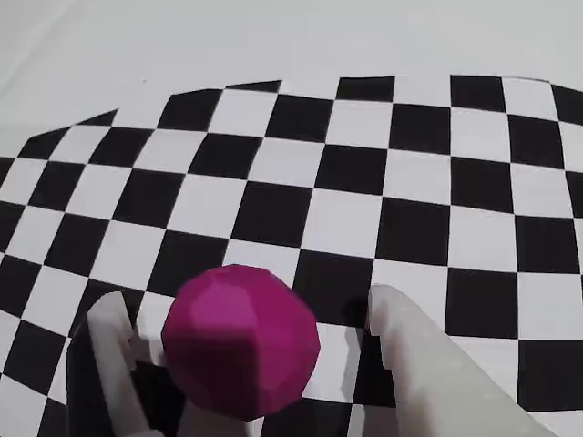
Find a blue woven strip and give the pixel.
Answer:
Not found
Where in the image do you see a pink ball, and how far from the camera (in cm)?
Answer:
column 240, row 340, 9.0 centimetres
